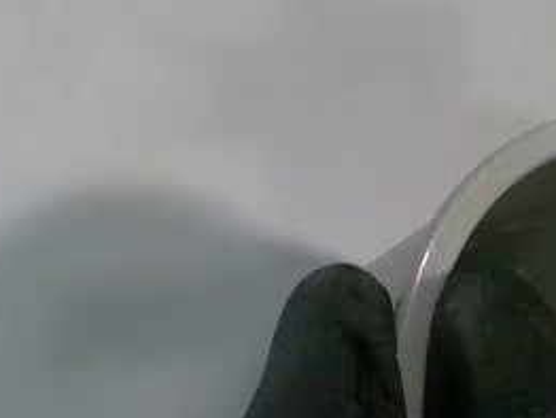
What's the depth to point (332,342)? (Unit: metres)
0.073 m

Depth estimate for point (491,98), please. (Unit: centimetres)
21.1 cm

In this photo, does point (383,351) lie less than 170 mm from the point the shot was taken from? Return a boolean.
True

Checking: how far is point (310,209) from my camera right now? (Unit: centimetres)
18.6 cm

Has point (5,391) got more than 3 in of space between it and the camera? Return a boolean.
True

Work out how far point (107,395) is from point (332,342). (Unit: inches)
3.8 in

